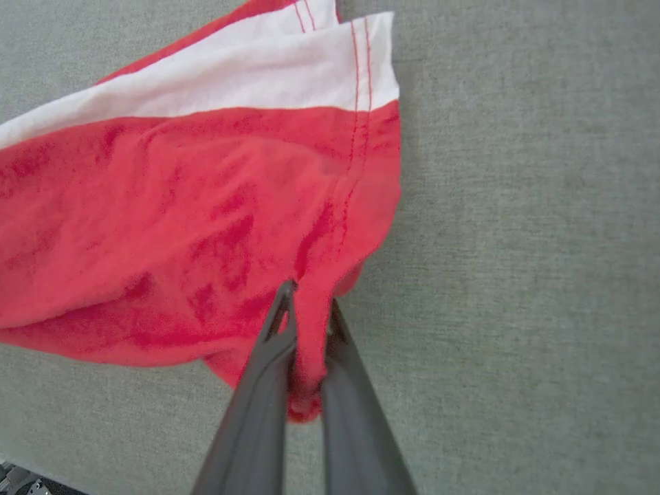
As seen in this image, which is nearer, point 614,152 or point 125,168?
point 614,152

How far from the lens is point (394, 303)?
13.1 centimetres

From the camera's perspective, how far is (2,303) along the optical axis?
0.492ft

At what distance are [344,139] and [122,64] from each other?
0.14 metres

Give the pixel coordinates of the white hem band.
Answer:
(252,82)

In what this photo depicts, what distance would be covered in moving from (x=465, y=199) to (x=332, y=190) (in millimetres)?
53

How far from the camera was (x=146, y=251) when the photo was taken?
135mm

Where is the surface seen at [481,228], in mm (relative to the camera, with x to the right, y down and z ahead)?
(56, -7, 130)

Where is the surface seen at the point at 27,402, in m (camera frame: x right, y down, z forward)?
(-0.169, 0.087, 0.172)

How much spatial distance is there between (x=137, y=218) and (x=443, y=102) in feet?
0.45

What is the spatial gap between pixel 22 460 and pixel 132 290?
0.15 m

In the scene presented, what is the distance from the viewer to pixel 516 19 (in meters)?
0.14

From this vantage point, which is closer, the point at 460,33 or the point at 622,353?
the point at 622,353

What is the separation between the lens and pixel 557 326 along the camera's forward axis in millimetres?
121

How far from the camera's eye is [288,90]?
0.459 feet

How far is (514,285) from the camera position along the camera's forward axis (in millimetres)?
125

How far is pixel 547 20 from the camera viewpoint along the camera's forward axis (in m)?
0.14

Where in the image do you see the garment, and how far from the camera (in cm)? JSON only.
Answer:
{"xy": [141, 227], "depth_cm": 14.1}

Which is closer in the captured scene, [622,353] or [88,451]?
[622,353]
